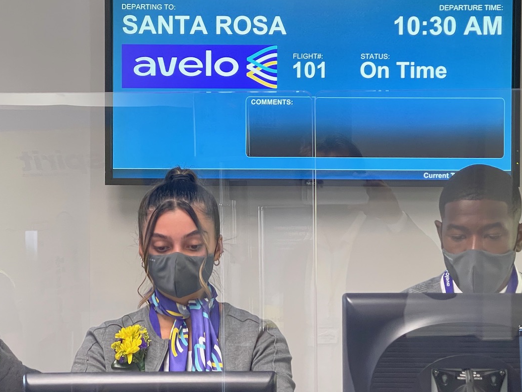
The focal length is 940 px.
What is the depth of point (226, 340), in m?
1.684
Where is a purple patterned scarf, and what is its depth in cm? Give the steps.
Location: (199, 330)
Opposite edges: (156, 289), (210, 370)
Size in the image = √((210 - 156)² + (370 - 289)²) = 97 px
Actual size ≈ 17.5 cm
Distance = focal length · actual size / size in the image = 940 · 17.5 / 97 = 169.6 cm
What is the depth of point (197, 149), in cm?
171.1
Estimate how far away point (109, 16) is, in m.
2.579
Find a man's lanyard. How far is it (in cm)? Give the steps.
Location: (451, 287)
Opposite edges: (441, 282), (517, 282)
Size in the image = 517 - 441 = 76 px
Actual size ≈ 13.1 cm
Distance = focal length · actual size / size in the image = 940 · 13.1 / 76 = 162.0 cm
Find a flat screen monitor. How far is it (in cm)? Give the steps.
Location: (335, 73)
Opposite edges: (108, 64), (519, 58)
Size in the image = √((519 - 108)² + (64 - 58)²) = 411 px
Actual size ≈ 112.8 cm
Distance = focal length · actual size / size in the image = 940 · 112.8 / 411 = 258.0 cm
